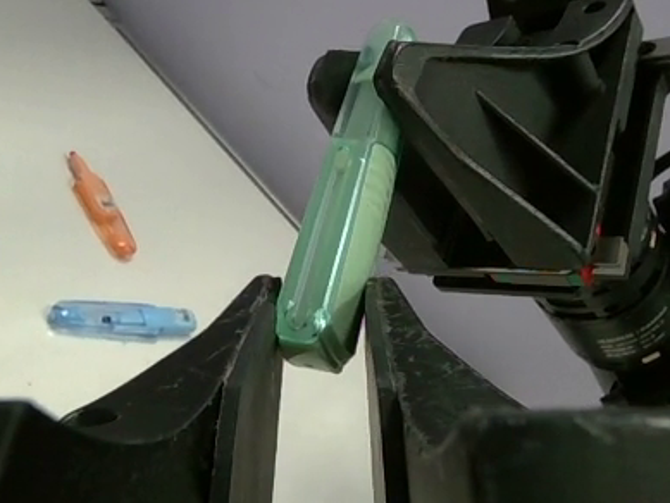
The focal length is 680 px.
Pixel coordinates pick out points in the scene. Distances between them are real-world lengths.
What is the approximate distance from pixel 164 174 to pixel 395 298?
0.587 m

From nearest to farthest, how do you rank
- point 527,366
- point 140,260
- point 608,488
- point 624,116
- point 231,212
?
1. point 608,488
2. point 624,116
3. point 140,260
4. point 231,212
5. point 527,366

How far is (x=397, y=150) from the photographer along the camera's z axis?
15.2 cm

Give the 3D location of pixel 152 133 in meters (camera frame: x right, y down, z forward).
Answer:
(-0.193, -0.125, 0.712)

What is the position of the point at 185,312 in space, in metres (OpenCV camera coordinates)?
(-0.119, 0.048, 0.544)

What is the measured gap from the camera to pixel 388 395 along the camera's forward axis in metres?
0.084

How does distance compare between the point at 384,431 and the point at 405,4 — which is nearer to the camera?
the point at 384,431

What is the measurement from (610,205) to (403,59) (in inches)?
3.46

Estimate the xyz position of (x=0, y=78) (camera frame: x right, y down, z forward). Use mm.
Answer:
(-303, -157, 608)

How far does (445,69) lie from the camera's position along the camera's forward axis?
0.157 metres

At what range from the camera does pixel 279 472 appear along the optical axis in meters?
0.087

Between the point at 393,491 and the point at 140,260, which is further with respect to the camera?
the point at 140,260

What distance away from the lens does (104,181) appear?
0.608 meters

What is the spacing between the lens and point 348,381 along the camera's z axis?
8.8 centimetres

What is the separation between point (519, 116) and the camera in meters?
0.181

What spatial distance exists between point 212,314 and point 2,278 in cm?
17.5

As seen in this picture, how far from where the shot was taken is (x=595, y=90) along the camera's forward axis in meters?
0.199

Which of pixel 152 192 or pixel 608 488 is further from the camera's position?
pixel 152 192

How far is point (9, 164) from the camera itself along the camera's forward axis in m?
0.544

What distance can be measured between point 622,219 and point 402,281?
612 millimetres

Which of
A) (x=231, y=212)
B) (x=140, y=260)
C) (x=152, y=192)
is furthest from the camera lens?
(x=231, y=212)

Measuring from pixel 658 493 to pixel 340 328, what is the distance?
0.100 metres
